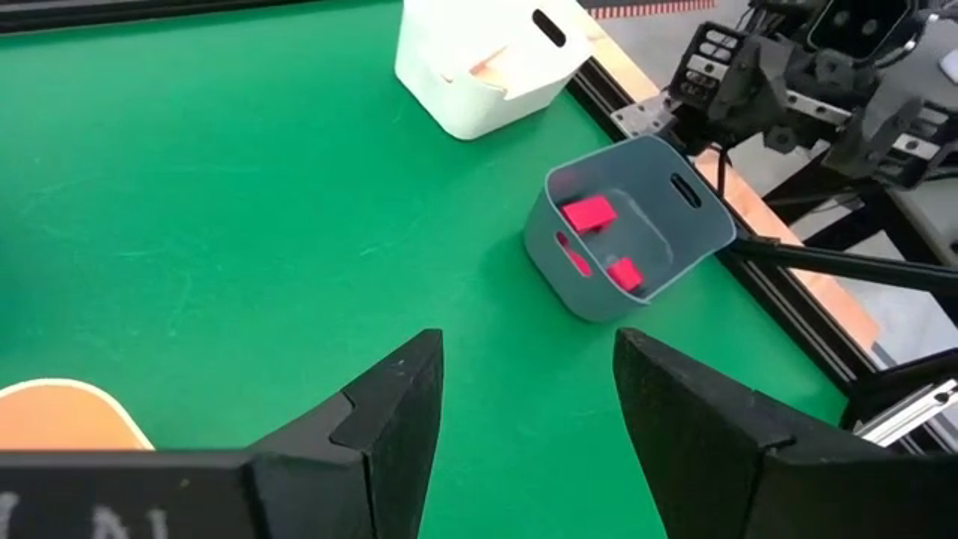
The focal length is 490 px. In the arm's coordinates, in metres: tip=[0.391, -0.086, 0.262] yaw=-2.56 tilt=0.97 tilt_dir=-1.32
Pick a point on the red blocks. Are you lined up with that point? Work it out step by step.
Red blocks: pixel (589, 214)
Where the gripper would land, going straight down: (331, 495)
Error right in the image ≈ 0.208 m
Error up in the image ≈ 0.267 m
Image right, in the arm's axes = (cos(yaw), sin(yaw)) = (cos(-2.56), sin(-2.56)) = (-0.836, -0.549)
Image up, in the arm's axes = (-sin(yaw), cos(yaw)) = (0.549, -0.836)
Move = error right * image right + error up * image up = 0.208 * (-0.836, -0.549) + 0.267 * (0.549, -0.836) = (-0.027, -0.337) m
New position = tip + move = (0.391, -0.086) + (-0.027, -0.337) = (0.364, -0.423) m
Distance to move = sqrt((-0.027)^2 + (-0.337)^2) = 0.338 m
Lined up (within 0.02 m)? 0.338 >= 0.02, so no
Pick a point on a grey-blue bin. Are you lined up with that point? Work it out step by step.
Grey-blue bin: pixel (600, 300)
Where the gripper would land, going straight down: (331, 495)
Error right in the image ≈ 0.200 m
Error up in the image ≈ 0.162 m
Image right, in the arm's axes = (cos(yaw), sin(yaw)) = (cos(-2.56), sin(-2.56)) = (-0.836, -0.549)
Image up, in the arm's axes = (-sin(yaw), cos(yaw)) = (0.549, -0.836)
Move = error right * image right + error up * image up = 0.200 * (-0.836, -0.549) + 0.162 * (0.549, -0.836) = (-0.078, -0.245) m
New position = tip + move = (0.391, -0.086) + (-0.078, -0.245) = (0.313, -0.331) m
Distance to move = sqrt((-0.078)^2 + (-0.245)^2) = 0.257 m
Lined up (within 0.02 m)? 0.257 >= 0.02, so no
